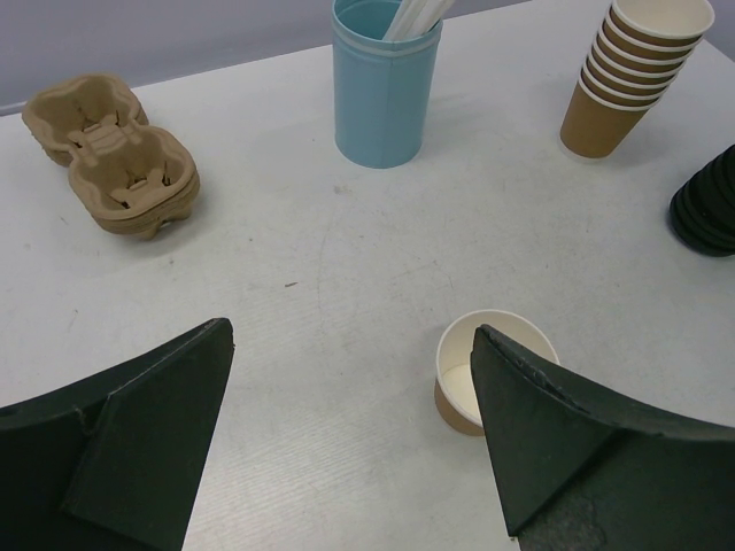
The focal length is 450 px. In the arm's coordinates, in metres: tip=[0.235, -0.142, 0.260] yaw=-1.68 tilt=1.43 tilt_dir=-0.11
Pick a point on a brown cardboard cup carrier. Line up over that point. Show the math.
Brown cardboard cup carrier: pixel (133, 177)
Spot straight below the gripper: (348, 461)
Offset right in the picture ~ -0.224 m
Offset up in the picture ~ 0.252 m
Picture right, in the arm's axes = (cos(yaw), sin(yaw)) = (cos(-1.68), sin(-1.68)) = (-0.109, -0.994)
Picture up, in the arm's axes = (-sin(yaw), cos(yaw)) = (0.994, -0.109)
Move = offset right * picture right + offset up * picture up = -0.224 * (-0.109, -0.994) + 0.252 * (0.994, -0.109) = (0.275, 0.195) m
Target = tip + move = (0.235, -0.142) + (0.275, 0.195) = (0.510, 0.053) m
Distance to move = sqrt(0.275**2 + 0.195**2) = 0.337 m
Already lined up (within 0.02 m)? 0.337 >= 0.02, so no
